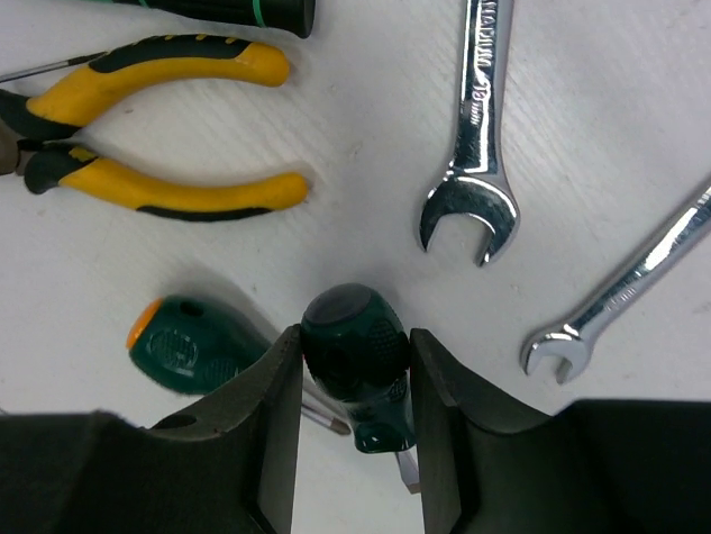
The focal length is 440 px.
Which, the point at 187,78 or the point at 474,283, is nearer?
the point at 187,78

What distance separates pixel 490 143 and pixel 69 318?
18.1cm

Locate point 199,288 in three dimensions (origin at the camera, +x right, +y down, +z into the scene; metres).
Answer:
(-0.062, 0.008, 0.175)

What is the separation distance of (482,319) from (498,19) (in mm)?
103

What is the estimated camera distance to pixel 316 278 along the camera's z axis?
0.557 ft

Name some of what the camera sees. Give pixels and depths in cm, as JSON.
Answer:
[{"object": "orange-capped screwdriver", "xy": [182, 347], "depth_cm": 15.3}, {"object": "open-end wrench", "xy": [474, 143], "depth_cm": 14.2}, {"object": "slimmer wrench", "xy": [626, 289], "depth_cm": 16.1}, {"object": "dark green stubby screwdriver", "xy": [356, 362], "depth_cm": 13.3}]

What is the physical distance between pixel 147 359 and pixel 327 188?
8.6 centimetres

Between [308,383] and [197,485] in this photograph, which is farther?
[308,383]

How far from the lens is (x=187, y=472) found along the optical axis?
0.049 meters

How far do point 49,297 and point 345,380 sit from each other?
0.134 m

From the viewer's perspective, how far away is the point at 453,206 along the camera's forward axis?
151 millimetres

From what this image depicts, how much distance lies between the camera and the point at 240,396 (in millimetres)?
89

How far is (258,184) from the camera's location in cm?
14.8

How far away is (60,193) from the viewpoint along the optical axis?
163mm

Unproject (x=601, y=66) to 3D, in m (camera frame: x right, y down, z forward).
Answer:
(0.075, -0.061, 0.133)

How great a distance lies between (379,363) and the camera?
135mm

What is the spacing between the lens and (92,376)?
0.198m
